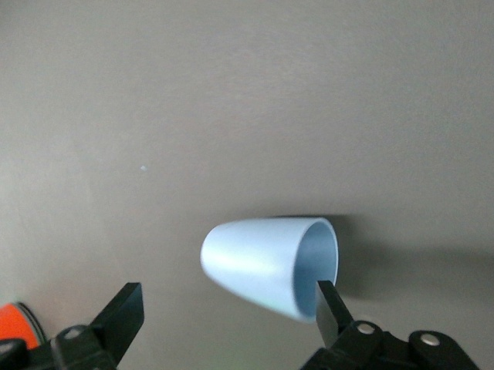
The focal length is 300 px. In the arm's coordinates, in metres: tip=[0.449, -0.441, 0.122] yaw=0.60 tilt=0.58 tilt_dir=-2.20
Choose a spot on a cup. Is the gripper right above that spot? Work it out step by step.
Cup: at (248, 258)
Spot straight below the gripper: (277, 257)
Offset right in the picture ≈ -0.026 m
Offset up in the picture ≈ -0.009 m
Picture right, in the arm's axes = (cos(yaw), sin(yaw)) = (cos(0.60), sin(0.60)) = (0.825, 0.565)
Picture up, in the arm's axes = (-sin(yaw), cos(yaw)) = (-0.565, 0.825)
Move = offset right · picture right + offset up · picture up = -0.026 · (0.825, 0.565) + (-0.009) · (-0.565, 0.825) = (-0.016, -0.022) m
New position = tip + move = (0.449, -0.441) + (-0.016, -0.022) = (0.433, -0.463) m
Length of the move = √((-0.016)² + (-0.022)²) = 0.027 m
Lined up (within 0.02 m)? 0.027 ≥ 0.02, so no
